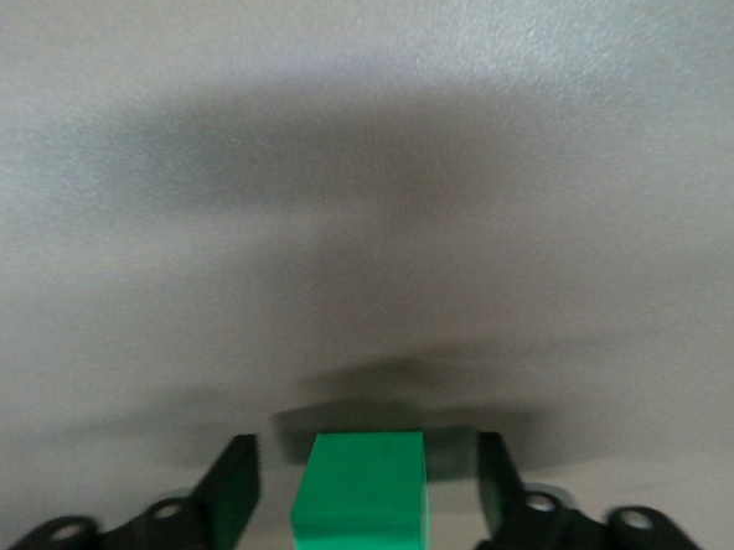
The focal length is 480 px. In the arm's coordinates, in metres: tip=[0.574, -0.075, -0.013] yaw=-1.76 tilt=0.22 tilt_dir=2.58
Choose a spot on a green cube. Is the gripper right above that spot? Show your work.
Green cube: at (360, 509)
Going straight down, the gripper lands at: (368, 450)
Error right in the image ≈ 0.003 m
Error up in the image ≈ 0.007 m, after correcting for the viewing angle (in raw pixels, the point is below the landing spot)
Image right, in the arm's axes = (cos(yaw), sin(yaw)) = (cos(-1.76), sin(-1.76)) = (-0.188, -0.982)
Image up, in the arm's axes = (-sin(yaw), cos(yaw)) = (0.982, -0.188)
Move = error right * image right + error up * image up = 0.003 * (-0.188, -0.982) + 0.007 * (0.982, -0.188) = (0.006, -0.004) m
Target = tip + move = (0.574, -0.075) + (0.006, -0.004) = (0.580, -0.079) m
Length of the move = sqrt(0.006^2 + (-0.004)^2) = 0.007 m
Lined up (within 0.02 m)? 0.007 < 0.02, so yes
